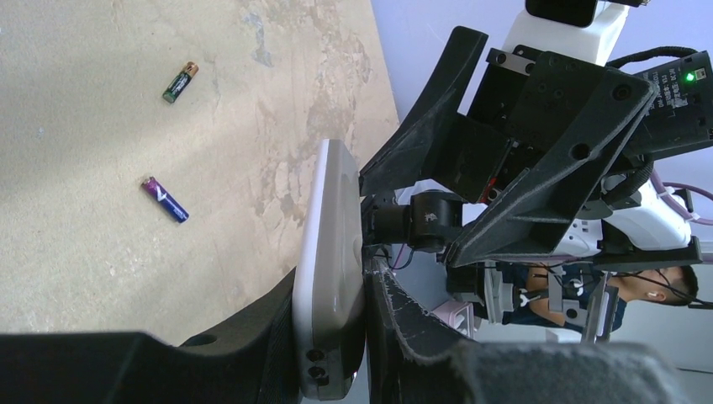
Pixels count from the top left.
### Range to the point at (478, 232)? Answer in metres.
I'd say 0.167 m.

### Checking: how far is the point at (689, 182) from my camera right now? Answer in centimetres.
The camera is 65.7 cm from the point at (689, 182).

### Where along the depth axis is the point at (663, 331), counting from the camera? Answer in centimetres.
Close to 271.6 cm.

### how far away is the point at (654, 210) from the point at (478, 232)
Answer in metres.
I get 0.340 m.

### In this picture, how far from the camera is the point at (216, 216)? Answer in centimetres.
Close to 33.6 cm.

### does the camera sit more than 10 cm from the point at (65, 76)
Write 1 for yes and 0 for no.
1

